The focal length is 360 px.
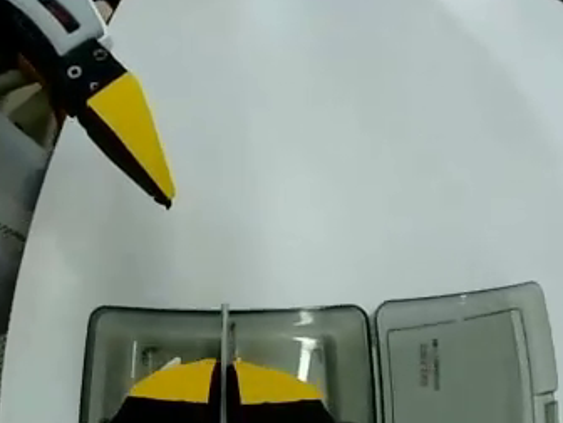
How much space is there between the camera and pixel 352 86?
28.3 centimetres

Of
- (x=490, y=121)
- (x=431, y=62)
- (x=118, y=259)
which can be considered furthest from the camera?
(x=431, y=62)

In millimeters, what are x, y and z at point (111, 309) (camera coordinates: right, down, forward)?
(-70, 42, 132)

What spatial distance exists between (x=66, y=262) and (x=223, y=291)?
101 mm

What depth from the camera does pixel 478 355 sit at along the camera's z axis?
152mm

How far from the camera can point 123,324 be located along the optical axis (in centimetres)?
13.5

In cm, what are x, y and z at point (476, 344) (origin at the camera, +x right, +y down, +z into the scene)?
(10.3, 6.8, 15.4)

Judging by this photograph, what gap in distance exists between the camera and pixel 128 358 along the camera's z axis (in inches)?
6.12

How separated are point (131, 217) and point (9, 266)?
0.103 m

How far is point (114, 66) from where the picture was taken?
11.4 cm

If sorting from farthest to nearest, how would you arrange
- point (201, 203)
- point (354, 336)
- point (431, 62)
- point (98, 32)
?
1. point (431, 62)
2. point (201, 203)
3. point (354, 336)
4. point (98, 32)

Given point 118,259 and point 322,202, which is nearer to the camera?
point 118,259

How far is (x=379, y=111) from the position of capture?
0.270 metres

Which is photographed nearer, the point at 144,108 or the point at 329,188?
the point at 144,108

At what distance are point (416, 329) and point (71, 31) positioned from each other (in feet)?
0.651

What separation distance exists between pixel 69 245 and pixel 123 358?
89 mm

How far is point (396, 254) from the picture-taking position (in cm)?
20.7

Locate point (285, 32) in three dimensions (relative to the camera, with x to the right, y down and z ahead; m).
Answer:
(0.009, -0.177, 0.322)

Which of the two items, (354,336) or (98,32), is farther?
(354,336)

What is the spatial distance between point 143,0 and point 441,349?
18.11 inches

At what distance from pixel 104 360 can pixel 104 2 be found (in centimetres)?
112.3

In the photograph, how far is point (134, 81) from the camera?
116mm

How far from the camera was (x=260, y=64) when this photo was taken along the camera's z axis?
11.47 inches
